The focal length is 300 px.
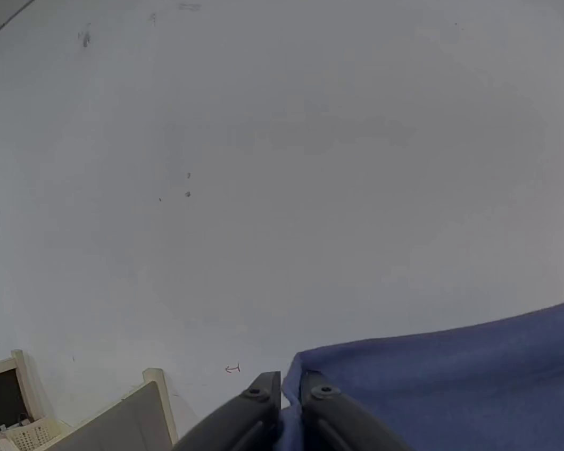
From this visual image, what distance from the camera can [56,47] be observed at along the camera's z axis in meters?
1.113

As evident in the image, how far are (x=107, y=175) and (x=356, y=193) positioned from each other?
0.839 meters

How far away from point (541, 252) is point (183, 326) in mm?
1110

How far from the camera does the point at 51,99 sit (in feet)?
3.507

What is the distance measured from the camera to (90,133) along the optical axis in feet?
3.259

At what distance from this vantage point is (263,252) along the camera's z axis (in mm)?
836

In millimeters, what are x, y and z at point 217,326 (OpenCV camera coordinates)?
(-192, 295, 844)

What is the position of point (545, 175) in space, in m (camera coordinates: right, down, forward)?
(0.796, -0.170, 0.684)

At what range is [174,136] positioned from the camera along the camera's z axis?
3.020ft

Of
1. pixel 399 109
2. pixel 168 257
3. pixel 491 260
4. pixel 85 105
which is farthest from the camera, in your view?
pixel 85 105

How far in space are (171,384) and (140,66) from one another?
1.144m

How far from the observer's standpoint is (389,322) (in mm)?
753

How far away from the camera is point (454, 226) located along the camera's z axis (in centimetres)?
73.9

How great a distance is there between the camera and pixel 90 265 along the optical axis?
0.946 meters

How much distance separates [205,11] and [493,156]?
1.112 m

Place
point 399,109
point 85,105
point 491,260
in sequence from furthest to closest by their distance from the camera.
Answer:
point 85,105 > point 399,109 > point 491,260

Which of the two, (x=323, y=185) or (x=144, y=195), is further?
(x=144, y=195)

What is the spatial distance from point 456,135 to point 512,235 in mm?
328

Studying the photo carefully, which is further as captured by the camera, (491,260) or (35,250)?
(35,250)

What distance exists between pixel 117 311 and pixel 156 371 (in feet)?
0.796

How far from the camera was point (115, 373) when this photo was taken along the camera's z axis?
0.899m

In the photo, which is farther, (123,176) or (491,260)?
(123,176)

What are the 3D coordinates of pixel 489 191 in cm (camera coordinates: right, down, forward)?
(58.2, -10.7, 72.4)
